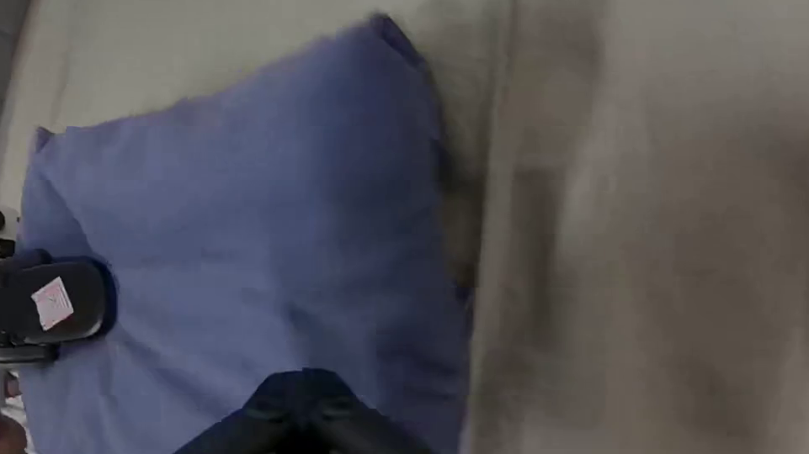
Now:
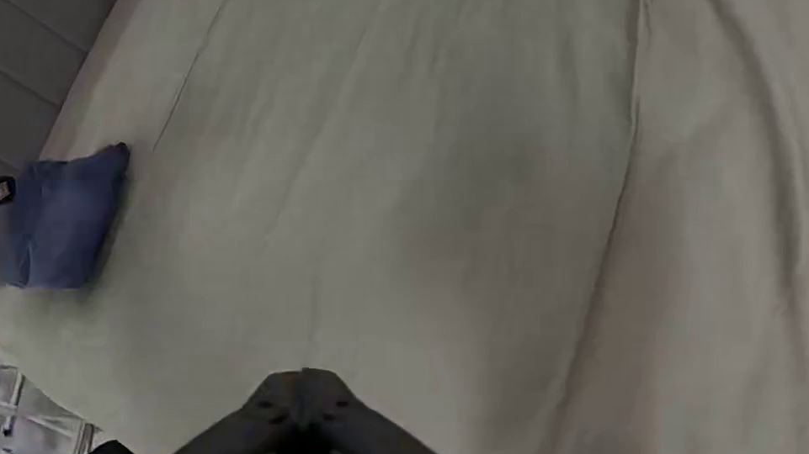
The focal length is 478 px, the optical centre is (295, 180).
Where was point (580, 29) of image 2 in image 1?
out of view
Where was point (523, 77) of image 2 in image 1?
out of view
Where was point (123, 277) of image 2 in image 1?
hidden
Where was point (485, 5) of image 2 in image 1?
out of view
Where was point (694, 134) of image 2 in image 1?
out of view
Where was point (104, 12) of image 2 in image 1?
out of view
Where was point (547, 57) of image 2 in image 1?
out of view
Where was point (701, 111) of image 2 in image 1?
out of view
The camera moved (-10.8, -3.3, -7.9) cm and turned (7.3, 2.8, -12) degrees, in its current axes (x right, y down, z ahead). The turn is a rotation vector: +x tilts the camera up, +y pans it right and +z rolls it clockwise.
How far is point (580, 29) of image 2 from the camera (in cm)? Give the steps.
In image 1: out of view, so can't triangulate
Depth by eye ≈ 26.3 cm
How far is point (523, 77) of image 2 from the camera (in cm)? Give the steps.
In image 1: out of view, so can't triangulate
Depth by eye ≈ 27.8 cm
